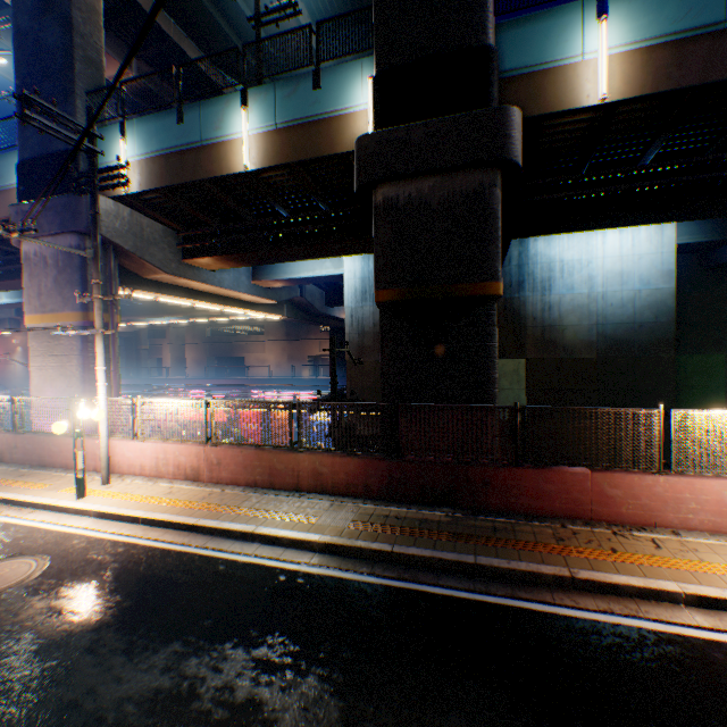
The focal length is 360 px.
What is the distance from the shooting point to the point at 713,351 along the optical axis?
17.3m

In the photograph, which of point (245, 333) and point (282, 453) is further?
point (245, 333)

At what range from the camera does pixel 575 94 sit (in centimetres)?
898

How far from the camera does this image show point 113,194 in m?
13.3

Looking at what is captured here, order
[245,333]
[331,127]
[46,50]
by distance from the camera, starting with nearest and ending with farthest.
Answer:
[331,127]
[46,50]
[245,333]

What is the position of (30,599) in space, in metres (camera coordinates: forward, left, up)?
(5.51, 5.05, -3.57)

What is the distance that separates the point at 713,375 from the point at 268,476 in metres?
20.9

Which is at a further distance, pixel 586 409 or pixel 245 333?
pixel 245 333

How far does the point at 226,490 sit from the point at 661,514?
9.36 metres

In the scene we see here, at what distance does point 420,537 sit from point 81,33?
65.4 feet

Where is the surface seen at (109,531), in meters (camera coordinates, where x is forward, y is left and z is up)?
(7.61, 5.31, -3.51)

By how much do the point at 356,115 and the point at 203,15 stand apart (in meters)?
19.0

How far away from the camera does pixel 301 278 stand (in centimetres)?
2131

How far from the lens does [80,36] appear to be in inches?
516

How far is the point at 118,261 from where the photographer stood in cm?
1423

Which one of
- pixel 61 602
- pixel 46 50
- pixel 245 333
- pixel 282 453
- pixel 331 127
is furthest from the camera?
pixel 245 333

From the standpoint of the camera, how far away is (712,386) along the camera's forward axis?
1733 cm

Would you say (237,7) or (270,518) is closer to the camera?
(270,518)

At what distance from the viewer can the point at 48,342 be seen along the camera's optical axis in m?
13.6

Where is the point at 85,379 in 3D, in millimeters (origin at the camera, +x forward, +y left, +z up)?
(13180, 10070, -597)

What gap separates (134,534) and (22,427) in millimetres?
7707

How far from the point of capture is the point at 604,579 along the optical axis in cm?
534

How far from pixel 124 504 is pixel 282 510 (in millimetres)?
3811
